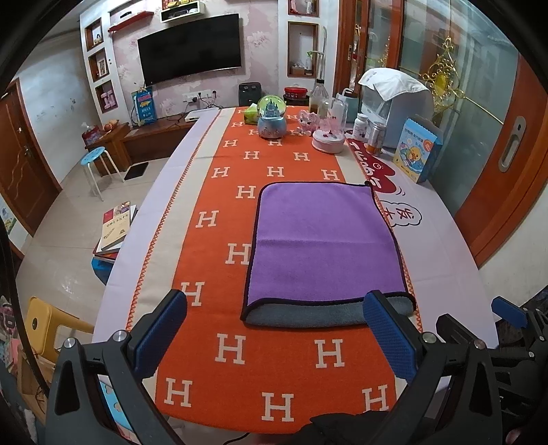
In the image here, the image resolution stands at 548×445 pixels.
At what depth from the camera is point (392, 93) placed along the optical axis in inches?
19.00

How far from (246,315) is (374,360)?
216 millimetres

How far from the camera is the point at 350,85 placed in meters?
1.31

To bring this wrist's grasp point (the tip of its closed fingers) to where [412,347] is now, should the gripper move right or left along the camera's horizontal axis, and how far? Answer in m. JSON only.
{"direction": "right", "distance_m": 0.054}

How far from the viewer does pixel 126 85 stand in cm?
156.1

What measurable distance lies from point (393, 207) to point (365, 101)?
21.34 inches

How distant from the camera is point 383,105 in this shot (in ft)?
1.90

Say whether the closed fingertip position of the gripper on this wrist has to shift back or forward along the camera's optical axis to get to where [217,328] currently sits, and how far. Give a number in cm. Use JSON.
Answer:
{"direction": "forward", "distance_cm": 17.0}

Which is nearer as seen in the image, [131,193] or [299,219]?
[299,219]

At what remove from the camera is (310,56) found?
1540 millimetres

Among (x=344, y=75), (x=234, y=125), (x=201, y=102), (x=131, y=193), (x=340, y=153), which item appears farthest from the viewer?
(x=201, y=102)

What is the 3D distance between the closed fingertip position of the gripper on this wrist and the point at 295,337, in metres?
0.21

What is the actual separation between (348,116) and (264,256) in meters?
0.75

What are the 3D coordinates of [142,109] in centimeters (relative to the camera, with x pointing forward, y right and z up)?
(179.8, -151.3, 142.6)

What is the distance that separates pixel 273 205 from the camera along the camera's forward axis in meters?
0.46

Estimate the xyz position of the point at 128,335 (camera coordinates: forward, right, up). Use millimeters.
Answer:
(64, -59, -43)

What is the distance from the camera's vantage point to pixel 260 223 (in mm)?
431

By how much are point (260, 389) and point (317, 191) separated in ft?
1.41

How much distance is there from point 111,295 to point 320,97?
34.53 inches

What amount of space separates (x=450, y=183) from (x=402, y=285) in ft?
1.86

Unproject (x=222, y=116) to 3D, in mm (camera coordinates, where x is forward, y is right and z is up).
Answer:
(855, -232, 535)

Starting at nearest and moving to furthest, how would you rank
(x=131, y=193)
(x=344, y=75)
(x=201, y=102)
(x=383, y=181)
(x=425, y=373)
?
(x=425, y=373)
(x=383, y=181)
(x=344, y=75)
(x=131, y=193)
(x=201, y=102)

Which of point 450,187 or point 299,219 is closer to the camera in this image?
point 299,219

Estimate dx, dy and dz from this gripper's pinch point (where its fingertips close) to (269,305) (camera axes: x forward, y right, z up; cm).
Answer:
(17.4, -0.4, -7.6)

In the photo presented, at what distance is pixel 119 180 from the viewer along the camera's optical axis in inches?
72.84

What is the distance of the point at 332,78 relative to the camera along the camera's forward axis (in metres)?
1.55

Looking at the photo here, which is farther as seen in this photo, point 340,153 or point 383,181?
point 340,153
